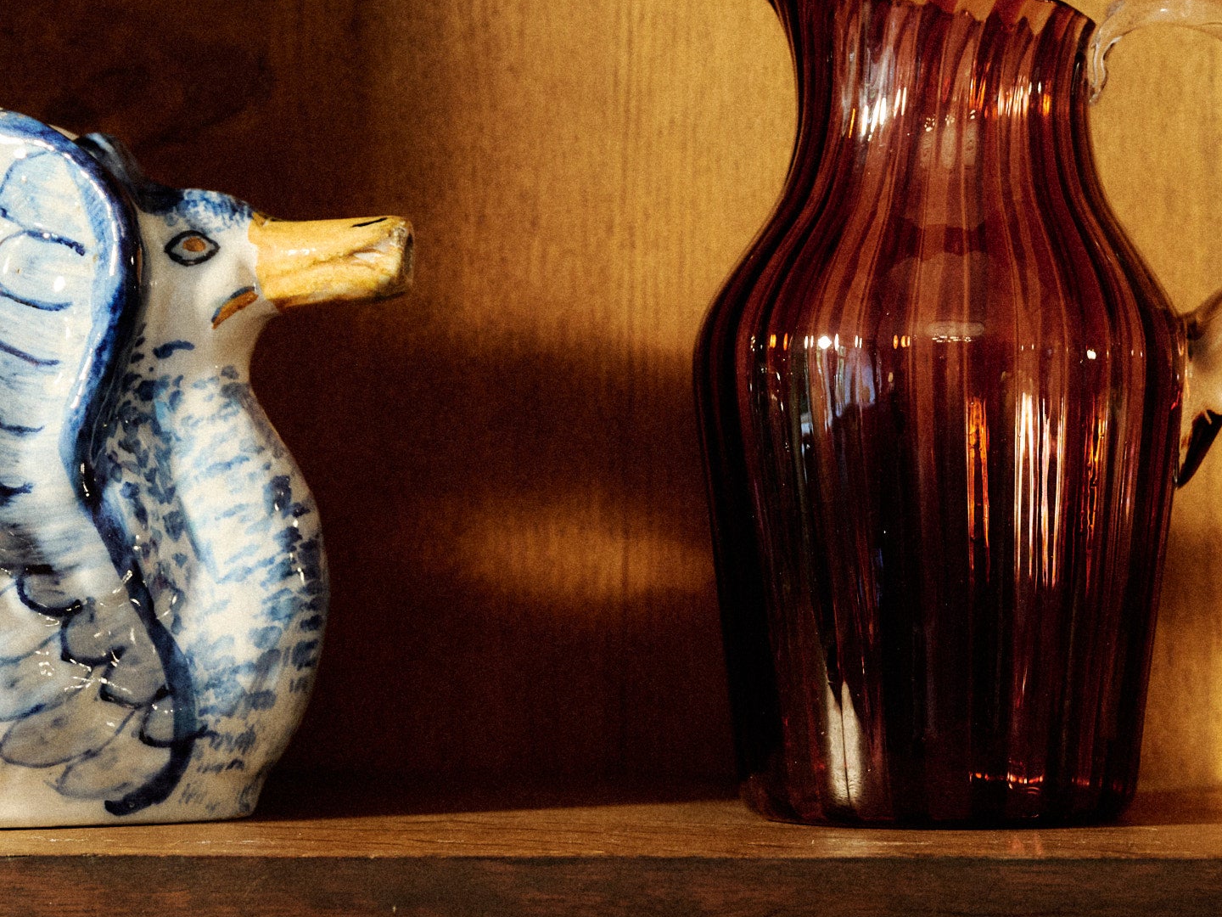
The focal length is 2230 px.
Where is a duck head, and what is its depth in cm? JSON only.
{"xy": [250, 264], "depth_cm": 51.4}
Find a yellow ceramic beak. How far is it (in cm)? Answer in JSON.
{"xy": [331, 259], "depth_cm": 50.6}
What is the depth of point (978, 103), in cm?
50.7
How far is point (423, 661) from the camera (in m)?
0.628
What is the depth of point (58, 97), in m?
0.635
